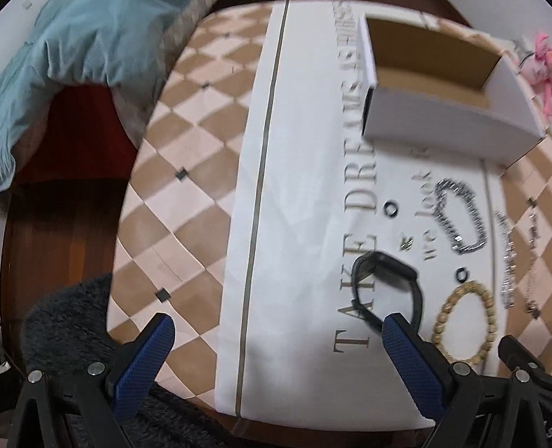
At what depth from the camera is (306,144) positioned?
0.226m

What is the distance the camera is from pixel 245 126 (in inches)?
9.52

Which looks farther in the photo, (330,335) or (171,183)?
(171,183)

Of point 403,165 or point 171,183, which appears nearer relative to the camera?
point 403,165

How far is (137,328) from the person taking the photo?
0.207 meters

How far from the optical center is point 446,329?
165 mm

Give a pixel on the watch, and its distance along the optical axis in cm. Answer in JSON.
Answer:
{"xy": [390, 286], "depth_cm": 18.3}

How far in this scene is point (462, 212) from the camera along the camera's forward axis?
186 mm

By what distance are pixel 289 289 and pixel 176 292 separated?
103 mm

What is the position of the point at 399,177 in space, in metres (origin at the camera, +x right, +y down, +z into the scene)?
(0.109, -0.043, 0.204)

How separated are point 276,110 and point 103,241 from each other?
849mm

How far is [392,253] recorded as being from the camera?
190 millimetres

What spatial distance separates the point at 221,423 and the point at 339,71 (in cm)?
39.1

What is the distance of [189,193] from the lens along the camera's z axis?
0.233m

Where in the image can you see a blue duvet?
(68, 52)

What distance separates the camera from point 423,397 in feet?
0.205

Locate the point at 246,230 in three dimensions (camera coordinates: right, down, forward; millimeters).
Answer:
(-25, 6, 214)

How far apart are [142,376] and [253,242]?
14.7 cm

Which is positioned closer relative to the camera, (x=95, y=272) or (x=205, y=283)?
(x=205, y=283)
